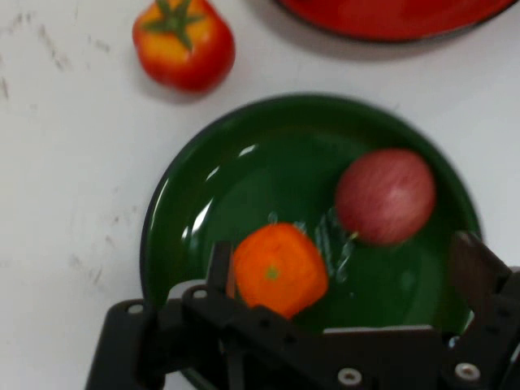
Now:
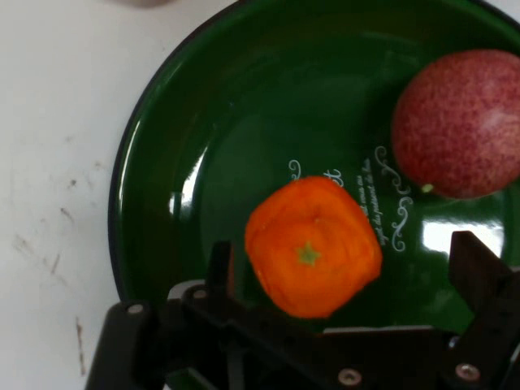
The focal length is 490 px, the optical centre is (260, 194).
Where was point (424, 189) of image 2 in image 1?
[352, 236]
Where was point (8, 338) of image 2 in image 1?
[57, 329]
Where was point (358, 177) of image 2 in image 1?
[317, 228]
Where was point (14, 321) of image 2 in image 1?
[63, 317]
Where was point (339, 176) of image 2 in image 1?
[302, 226]
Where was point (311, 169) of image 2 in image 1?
[284, 220]
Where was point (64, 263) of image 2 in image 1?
[104, 277]
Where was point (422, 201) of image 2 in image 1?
[359, 247]
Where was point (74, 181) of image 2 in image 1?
[117, 219]
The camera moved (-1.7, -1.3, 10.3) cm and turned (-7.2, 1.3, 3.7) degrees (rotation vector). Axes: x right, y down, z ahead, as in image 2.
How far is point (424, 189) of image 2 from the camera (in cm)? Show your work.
In image 1: (352, 236)
Lens distortion: small
With the camera's turn undone = (352, 236) rotated by (7.2, -1.3, -3.7) degrees = (341, 169)
Parallax in x = 341 − 424 = -83 px
Pixels from centre = 341 − 260 = 81 px
Depth = (focal length × move right − pixels from centre × move ahead) / parallax = (490 × (-1.7) − 81 × 10.3) / (-83) = (-833 − 834.3) / (-83) = -1667.3 / (-83) = 20.1 cm
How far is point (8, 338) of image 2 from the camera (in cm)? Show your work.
In image 1: (57, 329)
Lens distortion: small
With the camera's turn undone = (57, 329) rotated by (7.2, -1.3, -3.7) degrees = (57, 278)
Parallax in y = 278 − 338 = -60 px
Pixels from centre = 278 − 194 = 84 px
Depth = (focal length × move down − pixels from centre × move ahead) / parallax = (490 × (-1.3) − 84 × 10.3) / (-60) = (-637 − 865.2) / (-60) = -1502.2 / (-60) = 25.0 cm
